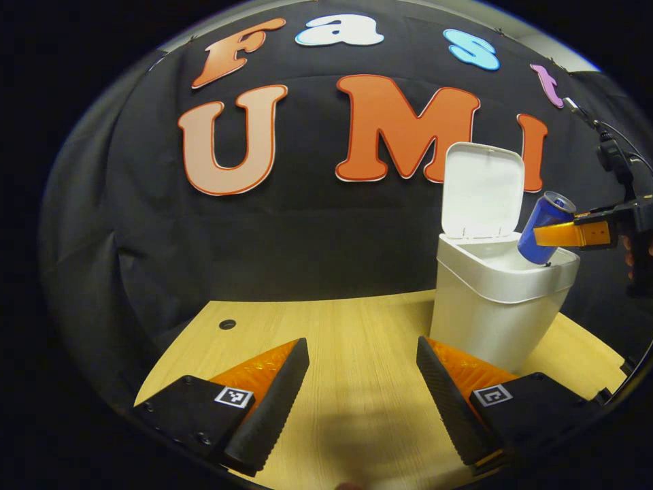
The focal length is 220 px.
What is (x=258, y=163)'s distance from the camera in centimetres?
43.4

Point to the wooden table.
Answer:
[349, 339]

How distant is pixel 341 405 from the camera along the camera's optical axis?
0.288m

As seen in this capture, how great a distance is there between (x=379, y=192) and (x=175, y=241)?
557 millimetres

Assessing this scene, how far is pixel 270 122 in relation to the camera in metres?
0.394

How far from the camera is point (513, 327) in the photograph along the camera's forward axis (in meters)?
0.190

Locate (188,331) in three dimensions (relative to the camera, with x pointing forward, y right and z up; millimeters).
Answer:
(486, -411, -271)

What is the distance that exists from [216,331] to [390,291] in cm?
52.2

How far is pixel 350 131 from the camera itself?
0.410 metres

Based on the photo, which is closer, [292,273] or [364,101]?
[364,101]

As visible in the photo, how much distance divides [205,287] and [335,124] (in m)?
0.594

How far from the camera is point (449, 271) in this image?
1.002 feet

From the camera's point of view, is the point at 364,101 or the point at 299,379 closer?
the point at 299,379

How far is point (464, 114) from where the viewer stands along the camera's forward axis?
0.374 meters

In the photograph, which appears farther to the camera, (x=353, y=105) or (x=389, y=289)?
(x=389, y=289)

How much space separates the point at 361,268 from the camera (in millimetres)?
572

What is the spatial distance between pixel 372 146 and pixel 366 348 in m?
0.512

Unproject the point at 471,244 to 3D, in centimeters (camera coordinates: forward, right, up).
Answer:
(33.4, 26.3, 0.2)
